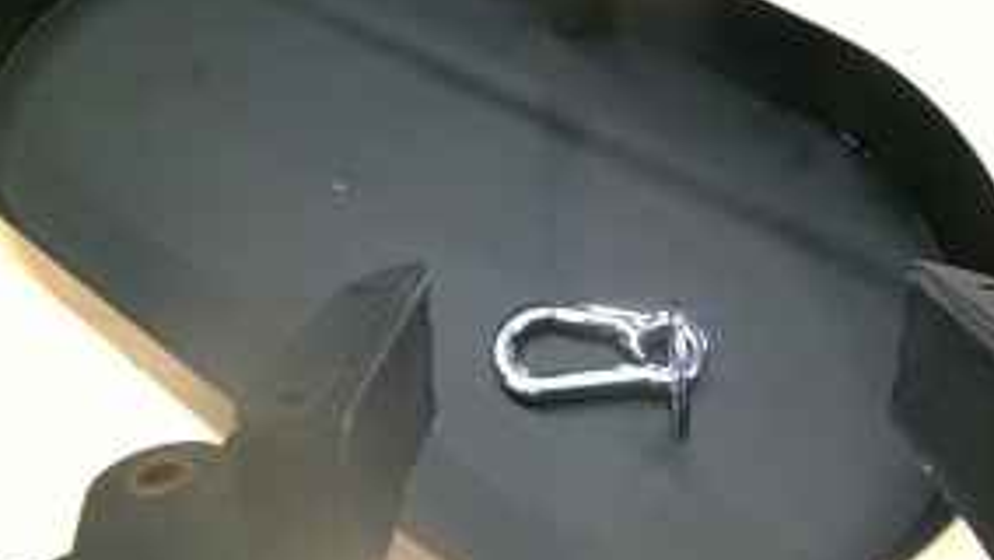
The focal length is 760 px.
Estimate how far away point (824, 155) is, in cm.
21.0
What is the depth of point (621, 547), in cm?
15.8
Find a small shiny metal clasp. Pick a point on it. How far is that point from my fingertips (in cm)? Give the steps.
Where the fingertips would meet: at (657, 313), depth: about 11.2 cm
Small shiny metal clasp: at (631, 330), depth: about 17.8 cm
Ahead = object depth - fingertip depth = 17.8 - 11.2 = 6.6 cm
Right of the fingertips: about -0.1 cm
Down from the fingertips: about 0.8 cm
Straight-line distance = sqrt(ahead^2 + right^2 + down^2) = sqrt(6.6^2 + (-0.1)^2 + 0.8^2) = 6.6 cm
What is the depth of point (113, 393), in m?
0.18
